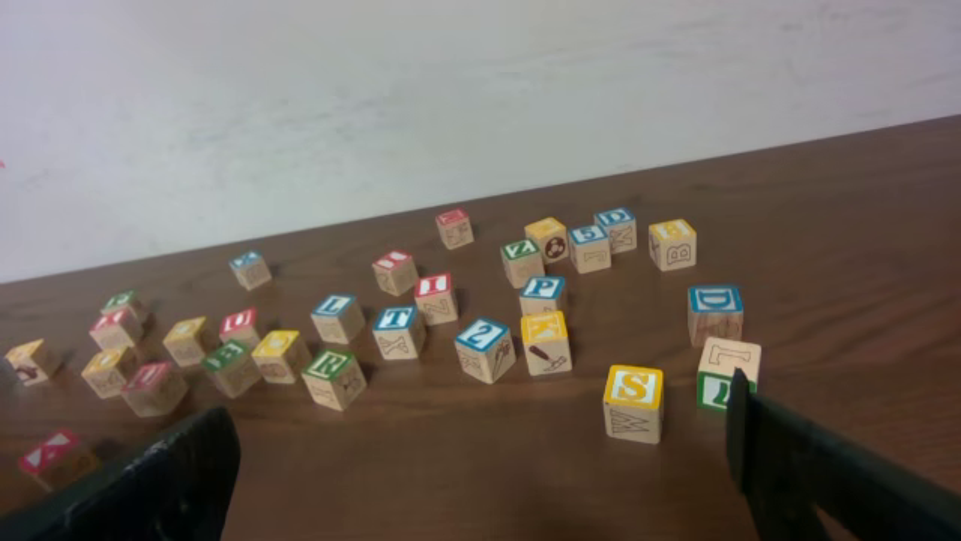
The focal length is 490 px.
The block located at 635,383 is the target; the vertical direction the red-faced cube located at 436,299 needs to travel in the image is down.
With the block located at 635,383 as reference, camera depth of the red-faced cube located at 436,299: farther.
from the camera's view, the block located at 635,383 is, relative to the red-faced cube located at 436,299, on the right.
